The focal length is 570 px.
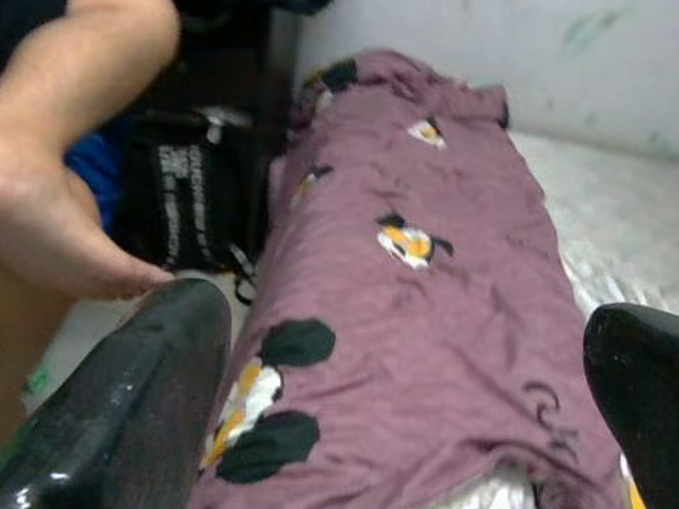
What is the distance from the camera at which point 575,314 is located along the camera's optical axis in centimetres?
75.1

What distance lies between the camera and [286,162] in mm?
1308

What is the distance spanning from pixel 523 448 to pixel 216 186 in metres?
0.946

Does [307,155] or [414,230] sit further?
[307,155]

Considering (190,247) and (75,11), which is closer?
(75,11)

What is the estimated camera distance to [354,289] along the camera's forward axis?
0.719 m

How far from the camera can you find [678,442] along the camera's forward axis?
0.072m

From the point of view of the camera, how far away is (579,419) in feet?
1.850

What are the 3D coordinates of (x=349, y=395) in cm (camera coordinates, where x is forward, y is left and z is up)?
(55.8, -0.9, -14.0)

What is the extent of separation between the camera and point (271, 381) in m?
0.581

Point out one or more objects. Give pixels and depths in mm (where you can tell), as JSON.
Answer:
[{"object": "black bag", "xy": [195, 194], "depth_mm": 1236}, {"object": "white wall", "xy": [594, 34]}]

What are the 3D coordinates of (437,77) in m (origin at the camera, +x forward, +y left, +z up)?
(1.409, -0.240, 0.434)

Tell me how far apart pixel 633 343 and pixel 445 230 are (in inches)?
32.04

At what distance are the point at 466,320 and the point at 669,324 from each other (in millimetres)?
628

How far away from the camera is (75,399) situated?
0.207 ft

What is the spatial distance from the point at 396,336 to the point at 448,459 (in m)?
0.221

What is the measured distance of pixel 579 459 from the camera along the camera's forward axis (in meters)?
0.521
